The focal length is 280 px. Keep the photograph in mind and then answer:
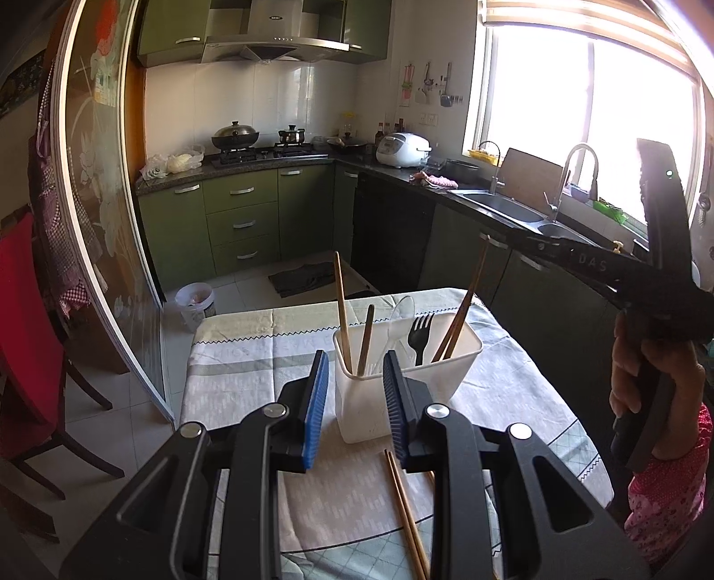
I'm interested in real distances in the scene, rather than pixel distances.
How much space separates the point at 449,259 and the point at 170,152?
1940mm

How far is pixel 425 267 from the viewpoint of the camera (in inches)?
50.17

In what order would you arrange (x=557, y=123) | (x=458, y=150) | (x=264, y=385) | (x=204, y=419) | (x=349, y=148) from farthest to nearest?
(x=349, y=148)
(x=458, y=150)
(x=557, y=123)
(x=264, y=385)
(x=204, y=419)

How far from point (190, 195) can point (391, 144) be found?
3.930 ft

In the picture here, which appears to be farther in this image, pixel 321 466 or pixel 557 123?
pixel 557 123

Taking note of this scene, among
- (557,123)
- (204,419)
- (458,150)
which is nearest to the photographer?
(204,419)

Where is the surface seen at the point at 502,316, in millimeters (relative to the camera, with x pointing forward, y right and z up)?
(965, 578, -92)

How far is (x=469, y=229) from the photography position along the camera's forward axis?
0.997 metres

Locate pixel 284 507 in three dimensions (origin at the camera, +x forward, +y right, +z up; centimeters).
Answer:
(23.4, -8.0, -24.4)

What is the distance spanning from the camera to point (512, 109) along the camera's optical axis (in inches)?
45.72

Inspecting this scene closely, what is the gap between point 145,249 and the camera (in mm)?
1299

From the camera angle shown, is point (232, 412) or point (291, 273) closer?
point (232, 412)

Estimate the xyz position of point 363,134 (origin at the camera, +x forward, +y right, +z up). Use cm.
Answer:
(198.1, 7.6, 128.9)

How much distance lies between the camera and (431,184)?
1132 mm

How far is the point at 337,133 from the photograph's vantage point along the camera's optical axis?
2084 millimetres

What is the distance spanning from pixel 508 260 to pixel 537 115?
1.012 meters

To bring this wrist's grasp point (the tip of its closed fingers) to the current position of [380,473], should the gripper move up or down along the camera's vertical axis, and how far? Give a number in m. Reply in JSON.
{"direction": "down", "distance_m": 0.185}

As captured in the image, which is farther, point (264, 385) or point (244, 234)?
point (244, 234)

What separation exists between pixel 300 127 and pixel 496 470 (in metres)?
2.339

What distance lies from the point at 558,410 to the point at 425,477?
10.78 inches

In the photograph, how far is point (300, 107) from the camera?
1.791 meters

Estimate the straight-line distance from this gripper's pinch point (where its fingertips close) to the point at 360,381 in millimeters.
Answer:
95

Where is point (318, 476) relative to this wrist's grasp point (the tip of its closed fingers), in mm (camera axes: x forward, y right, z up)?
(142, -43, -184)

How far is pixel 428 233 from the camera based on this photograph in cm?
119.6

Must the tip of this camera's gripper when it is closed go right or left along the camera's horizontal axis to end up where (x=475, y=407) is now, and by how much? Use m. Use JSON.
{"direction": "right", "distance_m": 0.183}

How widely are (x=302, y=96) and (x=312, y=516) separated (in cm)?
238.4

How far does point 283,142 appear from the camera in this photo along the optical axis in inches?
65.44
